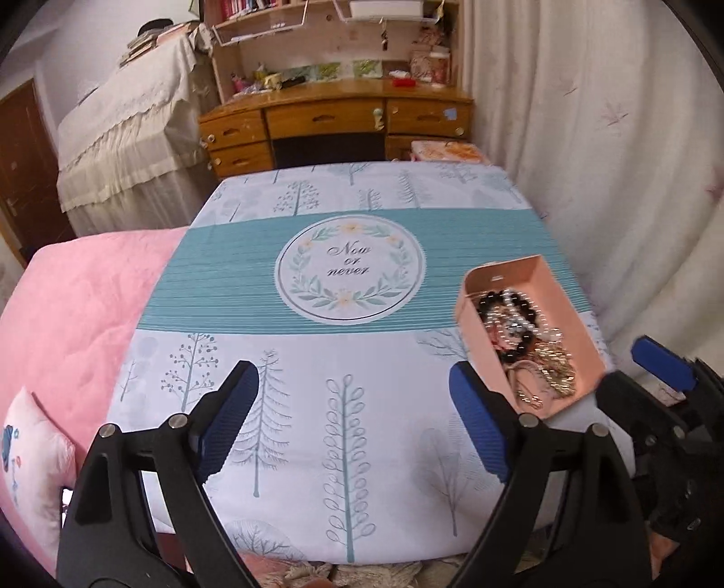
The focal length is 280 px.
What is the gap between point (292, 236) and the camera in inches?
16.90

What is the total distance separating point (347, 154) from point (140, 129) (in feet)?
3.601

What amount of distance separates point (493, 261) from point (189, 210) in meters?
1.426

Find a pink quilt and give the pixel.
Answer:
[77, 317]

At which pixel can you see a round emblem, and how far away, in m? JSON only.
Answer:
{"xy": [351, 269], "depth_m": 0.371}

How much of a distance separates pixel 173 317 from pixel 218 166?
1119mm

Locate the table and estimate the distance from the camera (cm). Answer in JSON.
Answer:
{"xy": [317, 407], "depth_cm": 25.4}

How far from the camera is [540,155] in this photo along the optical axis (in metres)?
0.531

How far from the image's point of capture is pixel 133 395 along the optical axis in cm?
25.7

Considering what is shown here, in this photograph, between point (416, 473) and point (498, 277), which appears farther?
point (498, 277)

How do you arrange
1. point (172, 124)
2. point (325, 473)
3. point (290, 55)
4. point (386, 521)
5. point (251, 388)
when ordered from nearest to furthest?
point (251, 388) < point (386, 521) < point (325, 473) < point (172, 124) < point (290, 55)

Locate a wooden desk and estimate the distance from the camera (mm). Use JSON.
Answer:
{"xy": [335, 118], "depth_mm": 985}

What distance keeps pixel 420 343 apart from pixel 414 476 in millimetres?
142

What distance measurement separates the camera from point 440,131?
38.41 inches

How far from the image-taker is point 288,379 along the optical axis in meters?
0.276

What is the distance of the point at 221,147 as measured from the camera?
1085 millimetres

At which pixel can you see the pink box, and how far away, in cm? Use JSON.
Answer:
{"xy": [570, 317], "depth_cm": 25.1}

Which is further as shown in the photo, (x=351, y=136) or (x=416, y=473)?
(x=351, y=136)

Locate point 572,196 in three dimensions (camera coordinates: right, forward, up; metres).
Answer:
(0.416, 0.392, 0.167)

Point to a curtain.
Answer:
[611, 158]

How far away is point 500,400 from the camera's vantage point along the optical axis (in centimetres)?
8.2

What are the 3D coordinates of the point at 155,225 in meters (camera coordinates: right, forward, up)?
(-1.178, 1.310, 0.346)

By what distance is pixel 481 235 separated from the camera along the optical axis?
0.403 m
